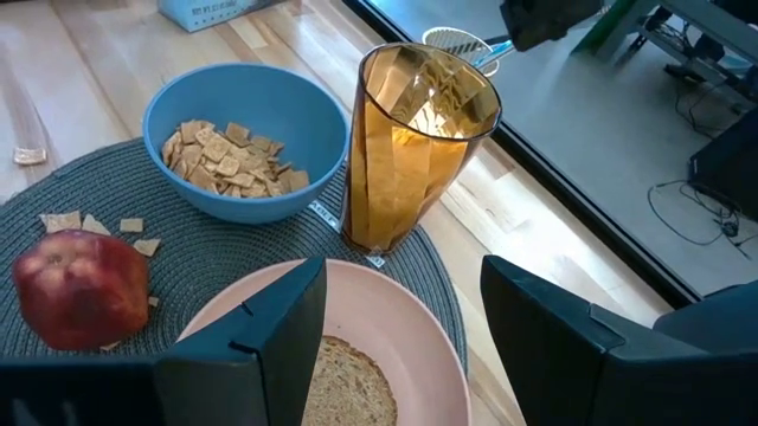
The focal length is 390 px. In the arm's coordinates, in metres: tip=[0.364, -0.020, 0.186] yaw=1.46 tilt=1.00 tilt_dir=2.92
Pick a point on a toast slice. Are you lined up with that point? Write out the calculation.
Toast slice: at (351, 400)
Spot straight below the gripper: (342, 403)
Offset right in the picture ≈ 0.006 m
Offset up in the picture ≈ 0.003 m
Picture right, in the arm's axes = (cos(yaw), sin(yaw)) = (cos(1.46), sin(1.46)) = (0.111, 0.994)
Picture up, in the arm's axes = (-sin(yaw), cos(yaw)) = (-0.994, 0.111)
Move = offset right × picture right + offset up × picture up = 0.006 × (0.111, 0.994) + 0.003 × (-0.994, 0.111) = (-0.002, 0.006) m
Target = tip + move = (0.364, -0.020) + (-0.002, 0.006) = (0.362, -0.014) m
Distance to move = √((-0.002)² + 0.006²) = 0.006 m
Lined up (within 0.02 m)? 0.006 < 0.02, so yes
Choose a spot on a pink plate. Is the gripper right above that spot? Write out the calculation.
Pink plate: at (380, 318)
Spot straight below the gripper: (342, 403)
Offset right in the picture ≈ 0.025 m
Offset up in the picture ≈ 0.061 m
Picture right, in the arm's axes = (cos(yaw), sin(yaw)) = (cos(1.46), sin(1.46)) = (0.111, 0.994)
Picture up, in the arm's axes = (-sin(yaw), cos(yaw)) = (-0.994, 0.111)
Move = offset right × picture right + offset up × picture up = 0.025 × (0.111, 0.994) + 0.061 × (-0.994, 0.111) = (-0.058, 0.032) m
Target = tip + move = (0.364, -0.020) + (-0.058, 0.032) = (0.306, 0.012) m
Distance to move = √((-0.058)² + 0.032²) = 0.066 m
Lined up (within 0.02 m)? 0.066 ≥ 0.02, so no
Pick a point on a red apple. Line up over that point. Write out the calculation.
Red apple: at (79, 276)
Spot straight below the gripper: (342, 403)
Offset right in the picture ≈ -0.150 m
Offset up in the picture ≈ 0.041 m
Picture right, in the arm's axes = (cos(yaw), sin(yaw)) = (cos(1.46), sin(1.46)) = (0.111, 0.994)
Picture up, in the arm's axes = (-sin(yaw), cos(yaw)) = (-0.994, 0.111)
Move = offset right × picture right + offset up × picture up = -0.150 × (0.111, 0.994) + 0.041 × (-0.994, 0.111) = (-0.057, -0.145) m
Target = tip + move = (0.364, -0.020) + (-0.057, -0.145) = (0.307, -0.165) m
Distance to move = √((-0.057)² + (-0.145)²) = 0.156 m
Lined up before moving (within 0.02 m)? 0.156 ≥ 0.02, so no
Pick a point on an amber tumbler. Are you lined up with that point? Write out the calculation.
Amber tumbler: at (428, 101)
Spot straight below the gripper: (342, 403)
Offset right in the picture ≈ 0.035 m
Offset up in the picture ≈ 0.172 m
Picture right, in the arm's axes = (cos(yaw), sin(yaw)) = (cos(1.46), sin(1.46)) = (0.111, 0.994)
Picture up, in the arm's axes = (-sin(yaw), cos(yaw)) = (-0.994, 0.111)
Move = offset right × picture right + offset up × picture up = 0.035 × (0.111, 0.994) + 0.172 × (-0.994, 0.111) = (-0.167, 0.054) m
Target = tip + move = (0.364, -0.020) + (-0.167, 0.054) = (0.197, 0.034) m
Distance to move = √((-0.167)² + 0.054²) = 0.176 m
Lined up (within 0.02 m)? 0.176 ≥ 0.02, so no
